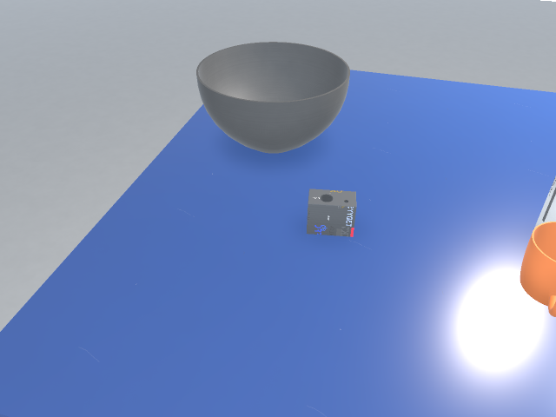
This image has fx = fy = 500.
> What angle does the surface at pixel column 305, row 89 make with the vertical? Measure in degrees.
31
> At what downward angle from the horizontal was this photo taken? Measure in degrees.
38
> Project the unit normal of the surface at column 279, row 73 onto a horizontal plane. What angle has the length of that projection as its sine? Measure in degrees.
69
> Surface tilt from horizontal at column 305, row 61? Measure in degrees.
83
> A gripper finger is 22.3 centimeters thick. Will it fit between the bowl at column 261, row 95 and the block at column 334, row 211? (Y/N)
N.
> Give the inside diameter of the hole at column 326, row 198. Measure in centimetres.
1.7
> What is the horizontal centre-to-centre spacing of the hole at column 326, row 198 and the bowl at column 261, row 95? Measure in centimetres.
24.1
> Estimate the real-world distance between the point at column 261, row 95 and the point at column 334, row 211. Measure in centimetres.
34.6
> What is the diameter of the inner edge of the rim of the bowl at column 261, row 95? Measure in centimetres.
23.0
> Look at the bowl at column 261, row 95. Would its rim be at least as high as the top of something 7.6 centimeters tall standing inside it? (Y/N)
Y.
